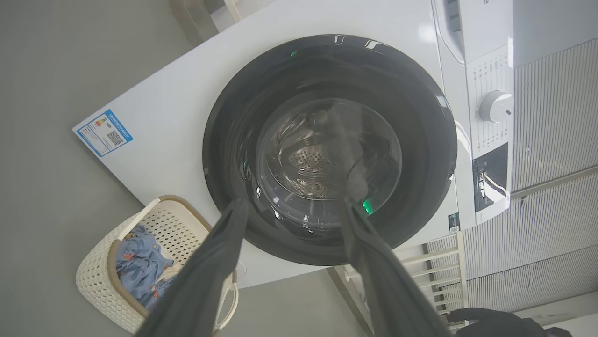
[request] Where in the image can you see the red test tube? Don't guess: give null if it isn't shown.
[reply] null
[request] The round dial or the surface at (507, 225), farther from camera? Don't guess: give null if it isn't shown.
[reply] the surface at (507, 225)
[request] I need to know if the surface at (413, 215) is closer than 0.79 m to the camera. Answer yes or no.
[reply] yes
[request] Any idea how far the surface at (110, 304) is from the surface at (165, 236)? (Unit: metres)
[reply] about 0.191 m
